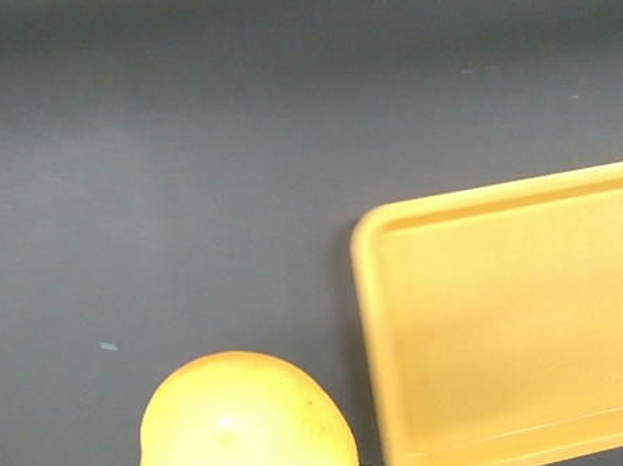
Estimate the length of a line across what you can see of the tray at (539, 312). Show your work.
Actual size ≈ 26.3 cm
Edge pixels: (522, 180), (571, 457)
Apparent size = √((571 − 522)² + (457 − 180)²) = 281 px
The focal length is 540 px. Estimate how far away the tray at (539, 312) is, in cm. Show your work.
Distance from the camera = focal length × actual size ÷ apparent size = 540 × 26.3 ÷ 281 = 50.5 cm
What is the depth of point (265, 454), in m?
0.131
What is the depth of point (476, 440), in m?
0.517
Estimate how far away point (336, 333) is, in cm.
49.4
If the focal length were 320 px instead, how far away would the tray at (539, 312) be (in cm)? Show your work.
Distance from the camera = focal length × actual size ÷ apparent size = 320 × 26.3 ÷ 281 = 30.0 cm
